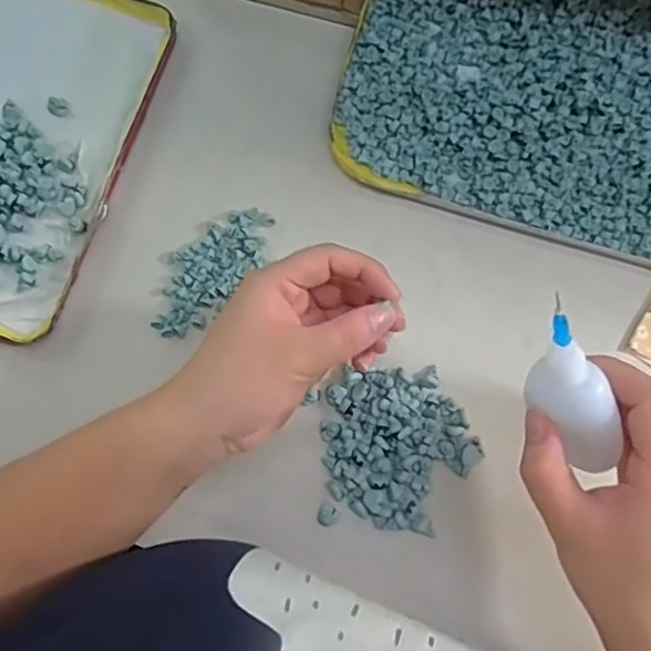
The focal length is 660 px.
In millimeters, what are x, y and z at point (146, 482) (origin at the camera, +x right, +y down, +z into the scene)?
(-89, 77, 328)

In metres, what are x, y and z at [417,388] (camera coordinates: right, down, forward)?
(0.055, 0.037, 0.404)

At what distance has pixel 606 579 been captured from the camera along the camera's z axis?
0.292 m

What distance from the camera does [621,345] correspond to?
41.5cm

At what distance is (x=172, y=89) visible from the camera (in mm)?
442

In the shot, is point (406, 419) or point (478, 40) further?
point (478, 40)

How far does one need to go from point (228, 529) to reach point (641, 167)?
13.21 inches

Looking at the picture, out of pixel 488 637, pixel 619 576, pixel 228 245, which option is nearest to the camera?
pixel 619 576

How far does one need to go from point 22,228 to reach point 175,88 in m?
0.141

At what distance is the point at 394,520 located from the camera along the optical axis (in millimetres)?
390

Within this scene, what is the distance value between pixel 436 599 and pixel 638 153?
293 mm

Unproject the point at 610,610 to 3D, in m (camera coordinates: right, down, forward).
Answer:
(0.120, 0.119, 0.294)

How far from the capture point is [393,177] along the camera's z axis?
1.374 ft

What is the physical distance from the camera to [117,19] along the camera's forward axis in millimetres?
442

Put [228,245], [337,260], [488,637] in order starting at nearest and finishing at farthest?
[337,260]
[488,637]
[228,245]

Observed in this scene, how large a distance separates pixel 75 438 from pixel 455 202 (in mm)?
264

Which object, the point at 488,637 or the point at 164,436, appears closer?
the point at 164,436

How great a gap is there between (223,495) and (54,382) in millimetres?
128

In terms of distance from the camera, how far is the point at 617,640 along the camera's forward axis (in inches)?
11.64

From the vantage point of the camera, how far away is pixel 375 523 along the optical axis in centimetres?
39.6

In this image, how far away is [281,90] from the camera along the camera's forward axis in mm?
456

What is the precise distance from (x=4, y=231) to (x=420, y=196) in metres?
0.269

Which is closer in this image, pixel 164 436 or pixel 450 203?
pixel 164 436
